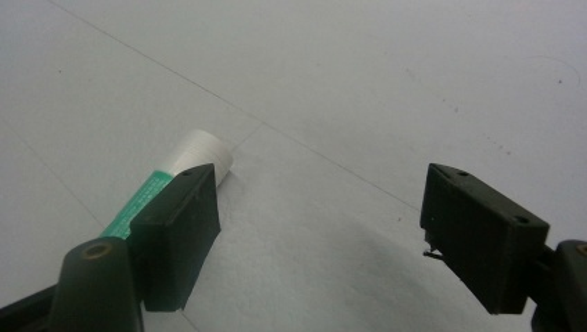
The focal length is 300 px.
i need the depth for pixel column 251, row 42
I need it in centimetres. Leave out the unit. 22.1
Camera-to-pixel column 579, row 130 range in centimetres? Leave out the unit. 15.9
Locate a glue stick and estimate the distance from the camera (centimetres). column 197, row 152, 13.1 cm
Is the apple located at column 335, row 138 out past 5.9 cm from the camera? Not in this picture.
